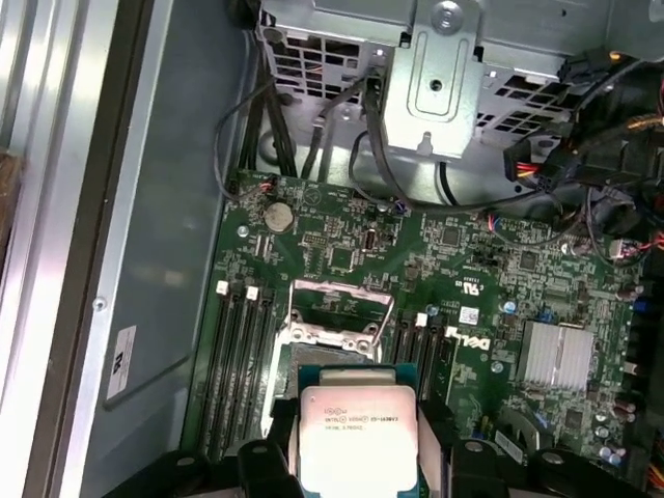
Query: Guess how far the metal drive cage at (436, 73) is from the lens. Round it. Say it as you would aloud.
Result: Twenty-one centimetres.
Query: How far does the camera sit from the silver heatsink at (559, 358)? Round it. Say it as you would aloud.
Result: Twenty-eight centimetres.
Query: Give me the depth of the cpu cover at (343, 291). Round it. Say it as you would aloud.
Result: Twenty-nine centimetres.
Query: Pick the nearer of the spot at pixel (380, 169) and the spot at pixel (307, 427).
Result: The spot at pixel (307, 427).
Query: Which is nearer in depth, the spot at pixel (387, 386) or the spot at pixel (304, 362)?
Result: The spot at pixel (387, 386).
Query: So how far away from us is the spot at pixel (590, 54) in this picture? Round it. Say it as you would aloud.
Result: Twenty centimetres.
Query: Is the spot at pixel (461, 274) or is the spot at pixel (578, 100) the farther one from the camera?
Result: The spot at pixel (461, 274).
